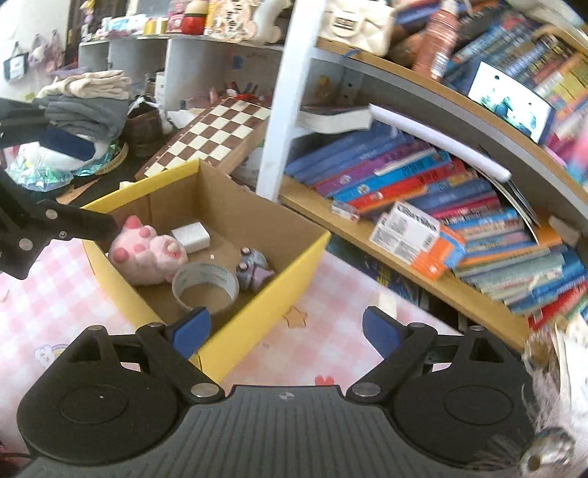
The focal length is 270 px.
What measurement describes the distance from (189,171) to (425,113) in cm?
50.2

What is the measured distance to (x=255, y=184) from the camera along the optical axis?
614 millimetres

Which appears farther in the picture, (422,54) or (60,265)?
(60,265)

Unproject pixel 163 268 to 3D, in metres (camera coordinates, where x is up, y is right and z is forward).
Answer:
(-0.030, -0.153, 0.322)

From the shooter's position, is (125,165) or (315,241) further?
(125,165)

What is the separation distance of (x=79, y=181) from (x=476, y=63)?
0.74 meters

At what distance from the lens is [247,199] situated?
37.8 cm

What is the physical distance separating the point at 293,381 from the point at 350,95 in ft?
2.01

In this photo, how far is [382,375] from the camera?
0.06m

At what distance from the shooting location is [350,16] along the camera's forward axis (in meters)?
0.28

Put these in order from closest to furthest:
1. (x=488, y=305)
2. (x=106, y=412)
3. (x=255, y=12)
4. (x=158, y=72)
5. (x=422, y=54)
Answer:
(x=106, y=412)
(x=422, y=54)
(x=255, y=12)
(x=488, y=305)
(x=158, y=72)

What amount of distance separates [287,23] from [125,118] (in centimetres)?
37.3

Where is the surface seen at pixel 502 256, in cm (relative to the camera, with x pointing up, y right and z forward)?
(-2.0, 38.7, 37.3)

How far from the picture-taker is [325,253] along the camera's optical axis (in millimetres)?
484

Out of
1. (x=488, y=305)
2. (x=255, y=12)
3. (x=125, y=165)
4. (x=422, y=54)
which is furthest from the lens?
(x=125, y=165)

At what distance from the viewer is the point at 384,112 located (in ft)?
1.03

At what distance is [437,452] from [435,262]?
1.449 ft

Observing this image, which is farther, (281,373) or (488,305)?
(488,305)

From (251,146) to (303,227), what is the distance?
24.9cm

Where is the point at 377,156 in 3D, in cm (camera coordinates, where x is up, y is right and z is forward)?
(15.5, 16.3, 44.6)

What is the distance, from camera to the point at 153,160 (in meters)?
0.47

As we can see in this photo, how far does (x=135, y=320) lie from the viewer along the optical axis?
26.2 cm

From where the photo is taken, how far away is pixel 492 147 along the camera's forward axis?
1.421ft
